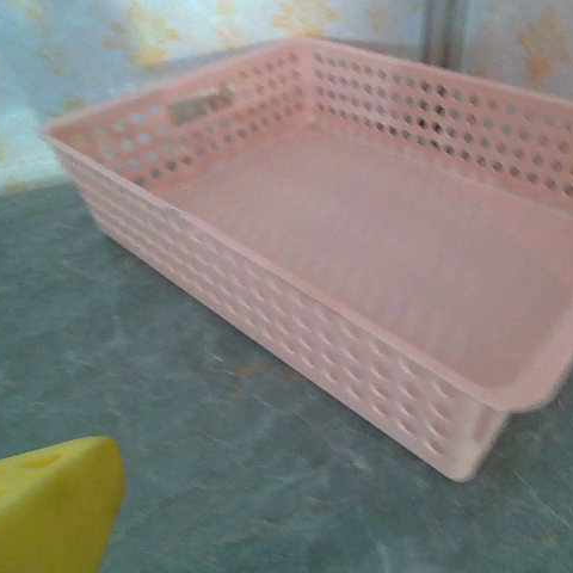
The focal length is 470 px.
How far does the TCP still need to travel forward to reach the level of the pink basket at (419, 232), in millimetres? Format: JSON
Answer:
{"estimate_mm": 251}
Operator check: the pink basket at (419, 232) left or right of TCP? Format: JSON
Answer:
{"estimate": "right"}
